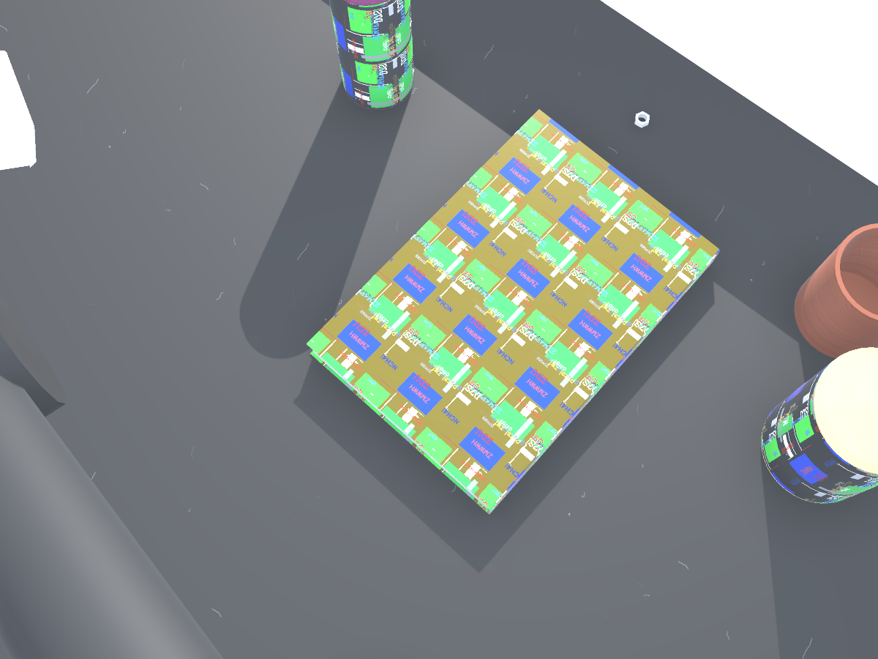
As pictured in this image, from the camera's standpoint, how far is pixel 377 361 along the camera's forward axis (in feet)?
2.227

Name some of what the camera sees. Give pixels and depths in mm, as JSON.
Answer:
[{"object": "nut", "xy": [643, 116], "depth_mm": 759}, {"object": "can", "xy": [827, 432], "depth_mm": 576}]

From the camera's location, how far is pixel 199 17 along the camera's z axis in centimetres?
79.0

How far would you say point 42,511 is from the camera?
1.128 ft

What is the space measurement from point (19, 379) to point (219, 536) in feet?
0.901

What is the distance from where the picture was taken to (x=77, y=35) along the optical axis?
78.5cm

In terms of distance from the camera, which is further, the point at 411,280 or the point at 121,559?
the point at 411,280

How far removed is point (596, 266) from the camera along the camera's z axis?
700 millimetres

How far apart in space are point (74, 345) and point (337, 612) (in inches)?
10.09

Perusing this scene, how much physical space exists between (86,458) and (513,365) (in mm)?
289

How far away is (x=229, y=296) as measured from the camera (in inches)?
28.26

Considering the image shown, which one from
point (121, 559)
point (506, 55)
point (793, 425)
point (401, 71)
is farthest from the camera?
point (506, 55)

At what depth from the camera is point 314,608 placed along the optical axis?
65.1 centimetres

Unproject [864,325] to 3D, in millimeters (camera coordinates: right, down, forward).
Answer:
(265, -3, 642)

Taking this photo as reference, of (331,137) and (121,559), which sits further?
(331,137)

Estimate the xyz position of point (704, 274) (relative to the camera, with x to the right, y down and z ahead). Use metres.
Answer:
(0.186, -0.039, 0.722)

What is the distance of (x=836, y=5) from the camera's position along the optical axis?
41.39 inches

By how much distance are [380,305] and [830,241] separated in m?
0.322
